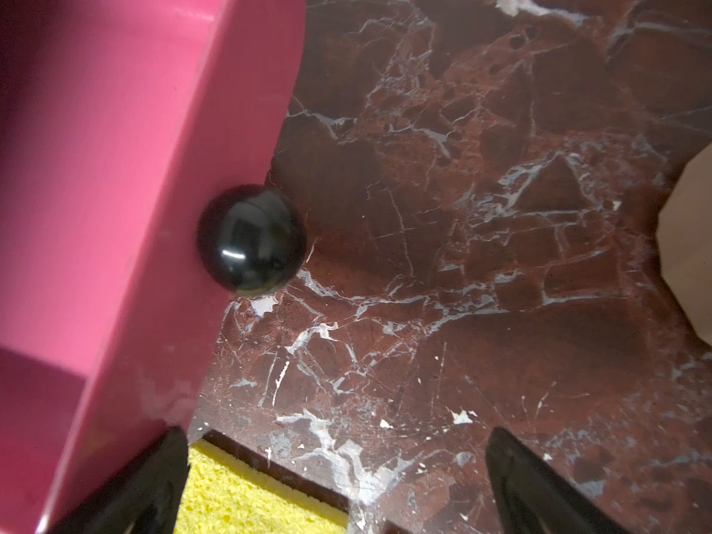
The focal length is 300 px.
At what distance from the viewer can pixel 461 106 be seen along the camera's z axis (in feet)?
0.777

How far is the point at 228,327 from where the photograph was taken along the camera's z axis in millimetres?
229

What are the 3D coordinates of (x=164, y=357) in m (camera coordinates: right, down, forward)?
(-0.051, 0.022, 0.075)

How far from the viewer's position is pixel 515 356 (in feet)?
0.673

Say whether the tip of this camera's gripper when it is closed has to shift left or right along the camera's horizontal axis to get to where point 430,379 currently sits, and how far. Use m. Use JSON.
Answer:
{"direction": "right", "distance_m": 0.056}

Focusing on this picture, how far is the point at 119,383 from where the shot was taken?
63 mm

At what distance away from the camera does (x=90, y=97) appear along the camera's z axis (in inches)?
4.53

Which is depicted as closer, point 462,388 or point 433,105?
point 462,388

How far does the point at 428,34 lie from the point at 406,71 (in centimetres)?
3.4

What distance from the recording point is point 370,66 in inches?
9.90

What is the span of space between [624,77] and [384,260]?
0.674 feet

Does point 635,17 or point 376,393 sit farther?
point 635,17

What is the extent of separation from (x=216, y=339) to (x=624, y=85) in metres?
0.301

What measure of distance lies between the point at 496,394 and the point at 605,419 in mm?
62

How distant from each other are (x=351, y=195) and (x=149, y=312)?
185mm

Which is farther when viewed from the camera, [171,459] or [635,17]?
[635,17]

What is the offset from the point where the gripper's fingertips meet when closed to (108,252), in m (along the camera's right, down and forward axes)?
(-0.090, -0.057, 0.015)

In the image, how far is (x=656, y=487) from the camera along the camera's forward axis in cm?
18.6

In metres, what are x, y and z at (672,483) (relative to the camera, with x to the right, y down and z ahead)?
(0.180, 0.116, 0.186)

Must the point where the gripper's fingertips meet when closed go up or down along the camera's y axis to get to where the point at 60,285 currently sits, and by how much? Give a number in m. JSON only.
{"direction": "up", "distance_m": 0.045}

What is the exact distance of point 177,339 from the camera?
0.079 metres

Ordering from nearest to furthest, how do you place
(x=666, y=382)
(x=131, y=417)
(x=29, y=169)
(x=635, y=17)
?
1. (x=131, y=417)
2. (x=29, y=169)
3. (x=666, y=382)
4. (x=635, y=17)

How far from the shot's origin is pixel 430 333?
0.213 m

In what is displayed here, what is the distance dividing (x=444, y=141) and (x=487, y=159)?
1.31 inches

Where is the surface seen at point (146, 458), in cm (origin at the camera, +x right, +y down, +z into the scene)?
(-5.6, 4.7, 7.5)

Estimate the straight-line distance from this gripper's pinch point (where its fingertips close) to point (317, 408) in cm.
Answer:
12.8

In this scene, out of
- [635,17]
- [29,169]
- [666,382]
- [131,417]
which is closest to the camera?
[131,417]
